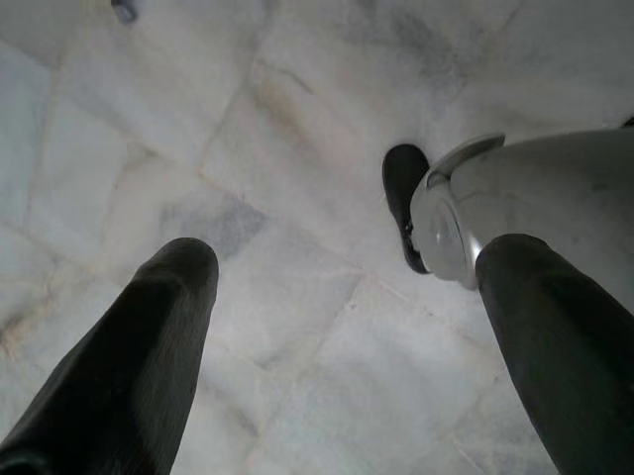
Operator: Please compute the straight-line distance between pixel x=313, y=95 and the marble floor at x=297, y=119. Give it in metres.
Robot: approx 0.04 m
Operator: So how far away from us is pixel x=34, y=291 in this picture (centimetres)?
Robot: It's 70 cm away.
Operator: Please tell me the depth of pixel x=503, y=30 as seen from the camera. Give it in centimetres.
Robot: Roughly 55 cm.
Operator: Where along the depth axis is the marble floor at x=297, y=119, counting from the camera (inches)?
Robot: Its depth is about 23 in.
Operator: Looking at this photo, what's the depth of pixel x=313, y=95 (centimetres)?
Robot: About 57 cm.
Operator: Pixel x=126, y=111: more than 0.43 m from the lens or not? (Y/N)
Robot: Y
